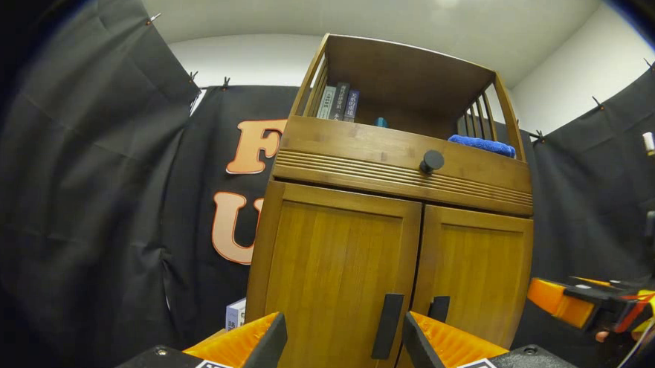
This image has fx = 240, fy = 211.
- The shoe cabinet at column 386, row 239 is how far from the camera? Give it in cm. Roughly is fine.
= 36
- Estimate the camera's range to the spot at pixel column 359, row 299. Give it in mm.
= 323
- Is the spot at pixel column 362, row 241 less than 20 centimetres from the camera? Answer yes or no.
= no
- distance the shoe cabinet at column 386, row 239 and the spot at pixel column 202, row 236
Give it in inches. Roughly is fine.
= 32
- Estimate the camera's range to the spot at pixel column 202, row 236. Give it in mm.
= 873
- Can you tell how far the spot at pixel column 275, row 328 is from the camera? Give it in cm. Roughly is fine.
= 11
